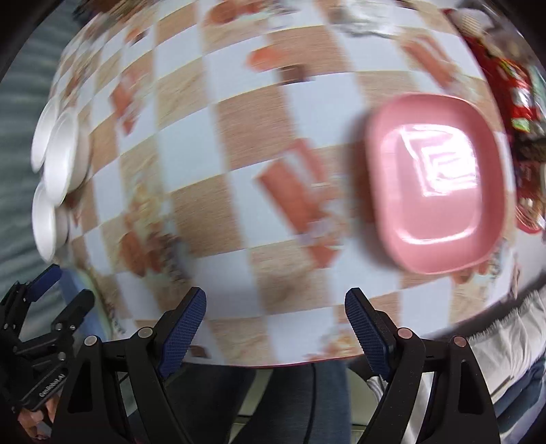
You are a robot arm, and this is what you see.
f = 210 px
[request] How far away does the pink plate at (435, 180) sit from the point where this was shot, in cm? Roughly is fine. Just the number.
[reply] 13
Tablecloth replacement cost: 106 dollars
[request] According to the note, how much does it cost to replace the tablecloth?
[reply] 106 dollars
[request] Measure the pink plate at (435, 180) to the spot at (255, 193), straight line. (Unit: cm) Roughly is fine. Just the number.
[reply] 15
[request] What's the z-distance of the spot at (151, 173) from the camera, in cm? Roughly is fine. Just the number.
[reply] 17
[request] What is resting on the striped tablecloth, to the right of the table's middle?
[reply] The cloth is checked, not striped; a pink plate.
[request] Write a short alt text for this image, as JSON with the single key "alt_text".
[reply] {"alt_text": "Overhead view of a table with a checked cloth and a pink plate, with dark gripper jaws in the foreground"}
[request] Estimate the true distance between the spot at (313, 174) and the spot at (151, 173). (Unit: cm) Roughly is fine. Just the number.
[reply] 15
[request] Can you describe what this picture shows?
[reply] A robot's or hand-held gripper's dark jaws reach over a table with a brown and white checked cloth, a pink plate on the right and white dishes at the left edge.
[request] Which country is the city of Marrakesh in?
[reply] Marrakesh is in Morocco.
